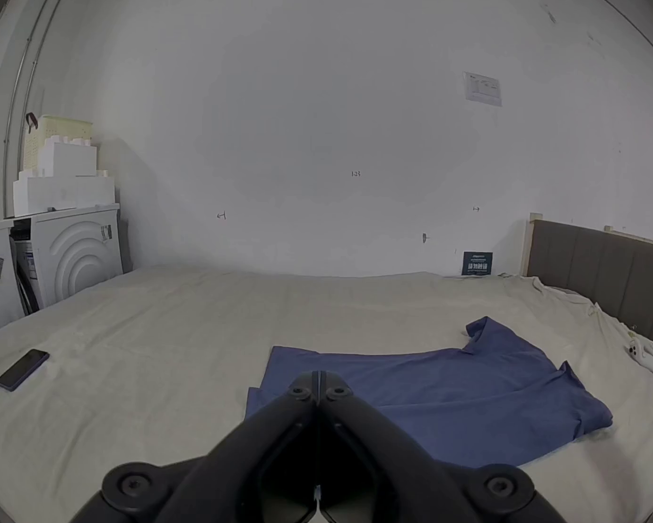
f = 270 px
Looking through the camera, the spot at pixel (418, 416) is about 38.3 centimeters away.
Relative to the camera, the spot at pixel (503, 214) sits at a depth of 118.2 centimeters.
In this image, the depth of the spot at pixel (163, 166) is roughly 118.5 centimeters.
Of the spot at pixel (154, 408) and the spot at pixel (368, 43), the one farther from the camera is the spot at pixel (368, 43).
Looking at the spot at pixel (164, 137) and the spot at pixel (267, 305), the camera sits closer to the spot at pixel (267, 305).
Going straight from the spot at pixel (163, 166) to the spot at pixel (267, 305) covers 100.0 centimeters.
